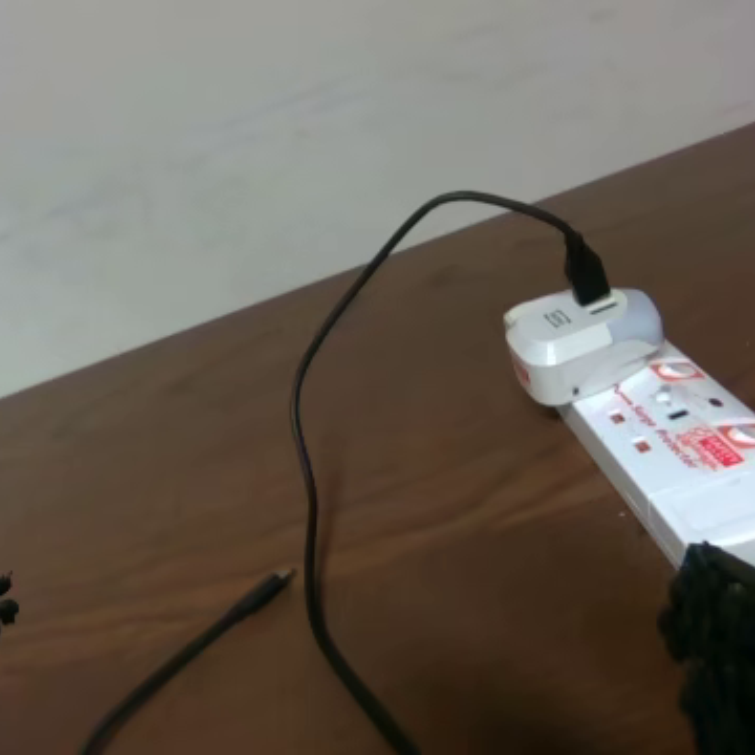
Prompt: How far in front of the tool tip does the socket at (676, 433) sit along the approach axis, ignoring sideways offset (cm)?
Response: 18.0 cm

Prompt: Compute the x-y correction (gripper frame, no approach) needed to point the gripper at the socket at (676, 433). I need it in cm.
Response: 15.2 cm to the right and 7.0 cm down

